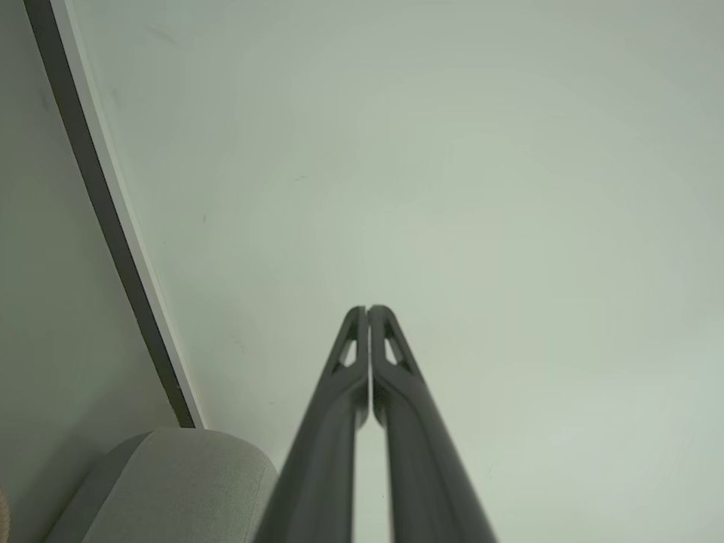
I'd like to know the distance between pixel (77, 203) and the wall at (518, 189). Report lengths in mm. Leave out the unit.
Answer: 729
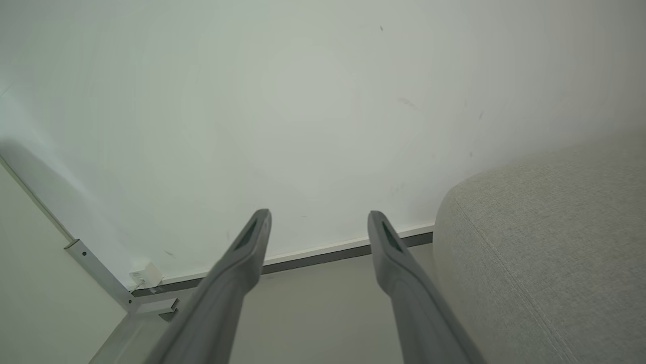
I'd like to know the distance between pixel (75, 141) and the seat at (544, 242). Report lengths in mm. Leave out the unit.
Answer: 1070
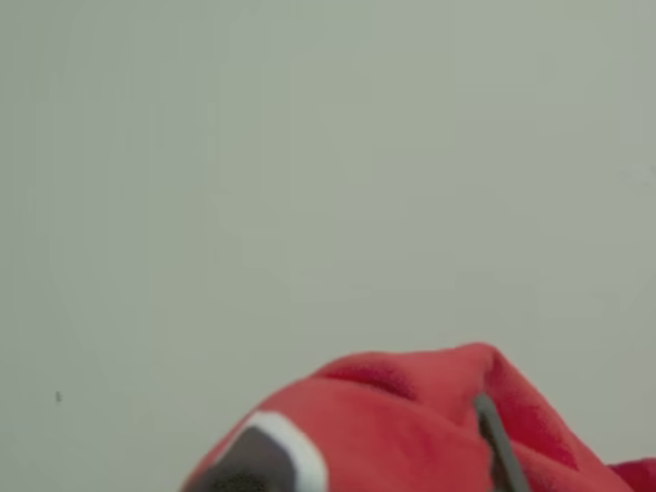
I'd like to know the distance between pixel (138, 484) and pixel (39, 444). Report lengths in mm. Leave out the unit.
Answer: 66
